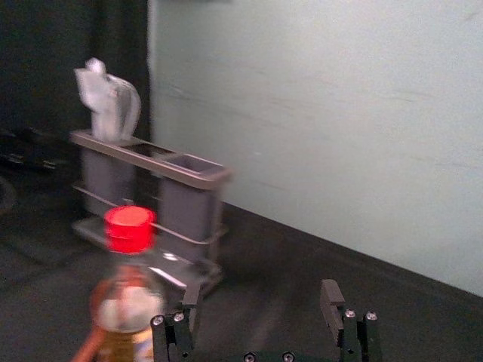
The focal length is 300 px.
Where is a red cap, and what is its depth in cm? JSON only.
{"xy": [130, 233], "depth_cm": 18.8}
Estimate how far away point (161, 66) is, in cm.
99.5
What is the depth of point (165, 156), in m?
0.36
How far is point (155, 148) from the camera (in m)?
0.41
